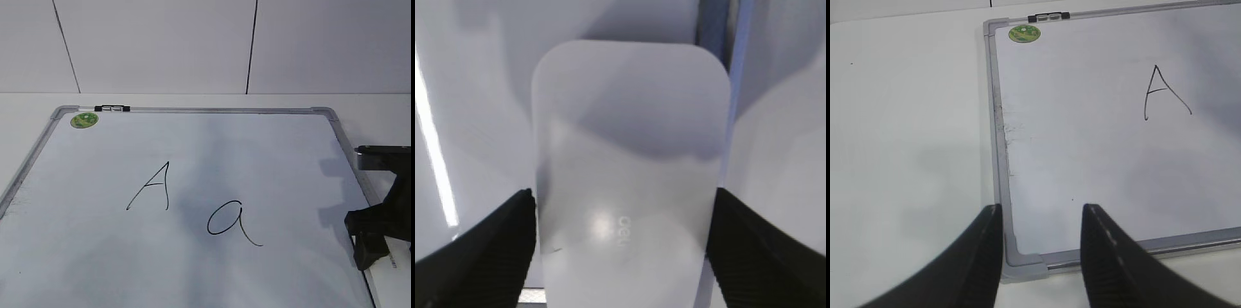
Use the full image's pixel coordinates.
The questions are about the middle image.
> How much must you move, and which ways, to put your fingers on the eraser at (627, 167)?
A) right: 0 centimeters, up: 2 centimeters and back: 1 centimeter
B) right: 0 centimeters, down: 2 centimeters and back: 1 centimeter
A)
